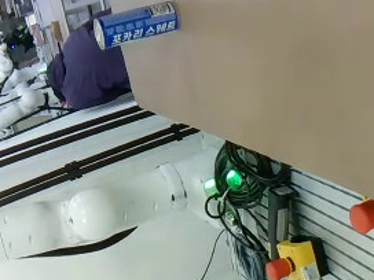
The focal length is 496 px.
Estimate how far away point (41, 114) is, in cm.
299.5
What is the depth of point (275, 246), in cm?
95.6
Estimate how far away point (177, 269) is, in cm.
188.3
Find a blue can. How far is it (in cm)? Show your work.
Position in the image: (135, 26)
Endpoints: (95, 35), (177, 13)
Span in pixels = sqrt((177 - 95)^2 + (35 - 13)^2) = 85 px
Physical span: about 14.0 cm
Distance = focal length * physical span / span in pixels = 496 * 14.0 / 85 = 81.7 cm
